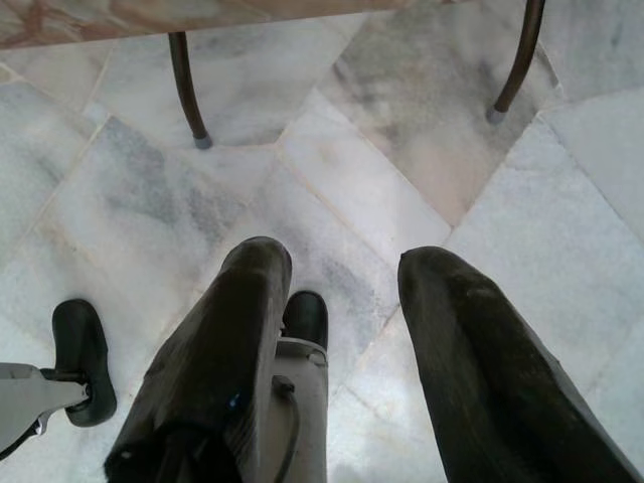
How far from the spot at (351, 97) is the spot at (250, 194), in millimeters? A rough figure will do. 227 mm
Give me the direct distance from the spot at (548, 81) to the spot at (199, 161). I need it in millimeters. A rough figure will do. 577 mm
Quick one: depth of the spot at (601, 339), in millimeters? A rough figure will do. 640 mm
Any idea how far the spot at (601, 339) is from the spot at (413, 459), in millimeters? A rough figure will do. 355 mm
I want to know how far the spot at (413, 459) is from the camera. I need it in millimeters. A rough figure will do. 631 mm
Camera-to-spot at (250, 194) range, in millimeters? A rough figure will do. 648 mm
